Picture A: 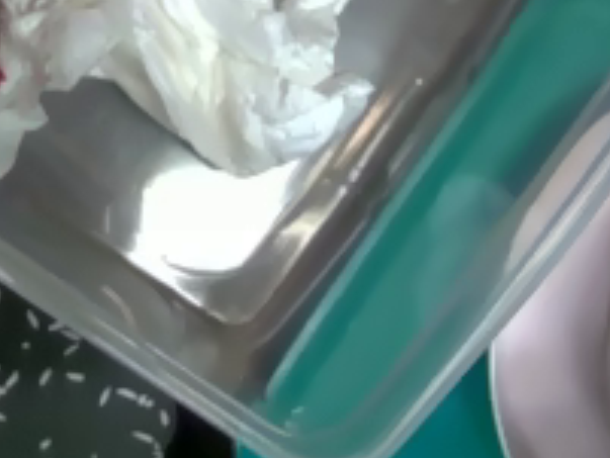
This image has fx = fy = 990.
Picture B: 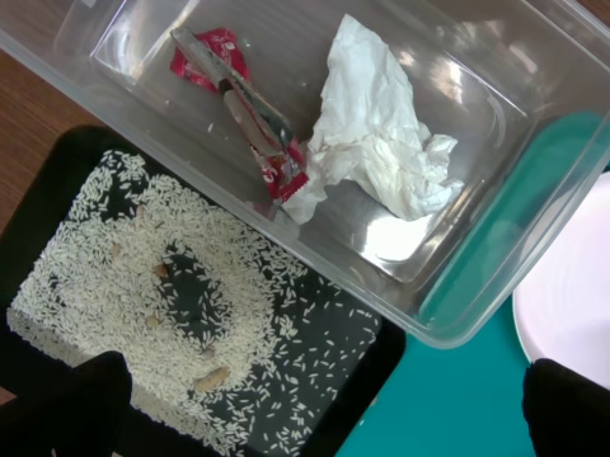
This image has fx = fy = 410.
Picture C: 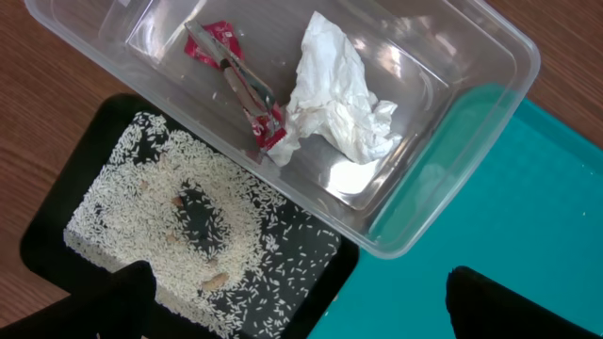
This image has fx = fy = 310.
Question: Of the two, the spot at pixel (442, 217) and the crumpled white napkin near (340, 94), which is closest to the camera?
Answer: The crumpled white napkin near (340, 94).

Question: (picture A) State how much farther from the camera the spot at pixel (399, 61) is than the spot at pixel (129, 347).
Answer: Roughly 10.9 cm.

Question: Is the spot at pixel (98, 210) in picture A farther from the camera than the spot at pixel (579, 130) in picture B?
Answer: Yes.

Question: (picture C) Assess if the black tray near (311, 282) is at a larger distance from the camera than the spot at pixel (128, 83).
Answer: Yes.

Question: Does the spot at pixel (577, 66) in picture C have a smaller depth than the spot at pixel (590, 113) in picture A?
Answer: No.

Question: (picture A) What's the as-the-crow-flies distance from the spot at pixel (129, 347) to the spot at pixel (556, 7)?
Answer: Roughly 17.8 cm.

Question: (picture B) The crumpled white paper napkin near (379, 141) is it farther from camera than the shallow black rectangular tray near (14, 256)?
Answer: No.

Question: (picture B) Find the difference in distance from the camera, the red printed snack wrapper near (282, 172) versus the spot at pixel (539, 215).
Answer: Roughly 5.7 cm.

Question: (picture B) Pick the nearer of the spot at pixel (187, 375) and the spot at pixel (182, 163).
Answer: The spot at pixel (182, 163).

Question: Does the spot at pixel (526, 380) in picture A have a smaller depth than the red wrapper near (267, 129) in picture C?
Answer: No.

